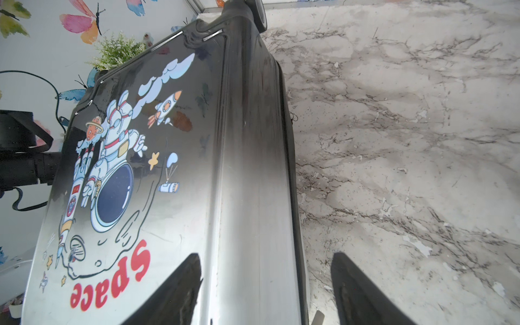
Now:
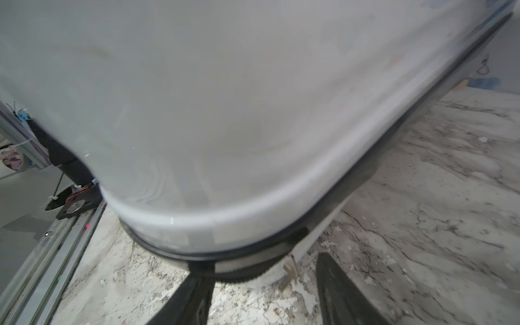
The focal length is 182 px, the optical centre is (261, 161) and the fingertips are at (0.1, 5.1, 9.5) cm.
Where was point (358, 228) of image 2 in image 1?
[298, 167]
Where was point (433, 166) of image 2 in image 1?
[318, 103]
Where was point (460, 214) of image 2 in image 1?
[335, 129]
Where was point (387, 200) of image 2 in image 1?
[305, 141]
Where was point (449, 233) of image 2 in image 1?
[334, 144]
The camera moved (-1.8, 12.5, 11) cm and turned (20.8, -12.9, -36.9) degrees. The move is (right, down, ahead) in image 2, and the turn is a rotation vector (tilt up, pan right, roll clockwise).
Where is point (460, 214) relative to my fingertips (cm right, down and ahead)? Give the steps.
Same point in image 1: (335, 129)
Lens distortion: small
With the camera's turn undone = (335, 129) rotated by (-20.8, 12.9, 36.9) degrees = (374, 268)
Disparity in x = 374 − 460 = -86 px
Pixels from centre = 374 − 261 = 113 px
Depth = (focal length × move right − pixels from centre × move ahead) / disparity = (182 × (-1.8) − 113 × 11) / (-86) = (-327.6 − 1243) / (-86) = -1570.6 / (-86) = 18.3 cm
Right of the camera ≈ 20.1 cm
Down from the camera ≈ 5.0 cm
Offset = (right, down, depth) − fingertips = (20.1, 5.0, 18.3) − (0.1, 5.1, 9.5) = (20.0, -0.1, 8.8) cm
If I closed now, would that point be between the fingertips? no
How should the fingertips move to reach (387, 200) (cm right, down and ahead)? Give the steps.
Same point in image 1: (305, 141)
Lens distortion: small, but non-square pixels can throw off triangulation
Depth ≈ 20.8 cm
Right of the camera ≈ 14.5 cm
Down from the camera ≈ 4.2 cm
Offset = (right, down, depth) − fingertips = (14.5, 4.2, 20.8) − (0.1, 5.1, 9.5) = (14.4, -0.9, 11.3) cm
If I closed now, would that point be between the fingertips? no
